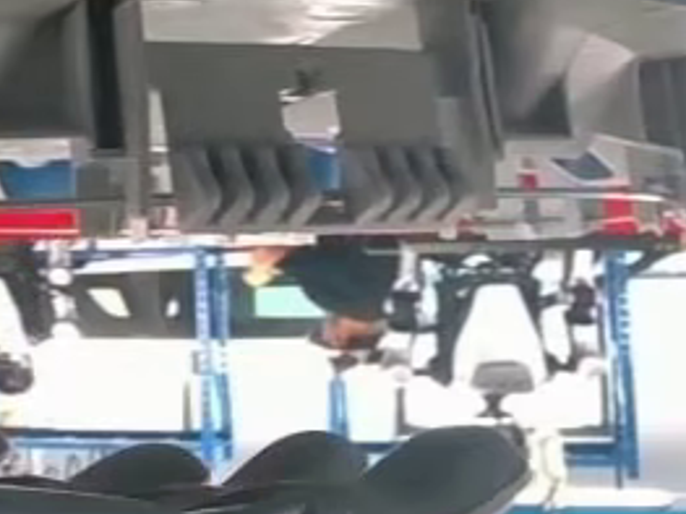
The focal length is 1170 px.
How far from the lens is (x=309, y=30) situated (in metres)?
0.266

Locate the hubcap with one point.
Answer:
(27, 103)

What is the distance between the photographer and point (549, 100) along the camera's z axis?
31.1 centimetres

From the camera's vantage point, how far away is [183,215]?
0.781 feet

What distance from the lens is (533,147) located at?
0.304 meters

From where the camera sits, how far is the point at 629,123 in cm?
34.3
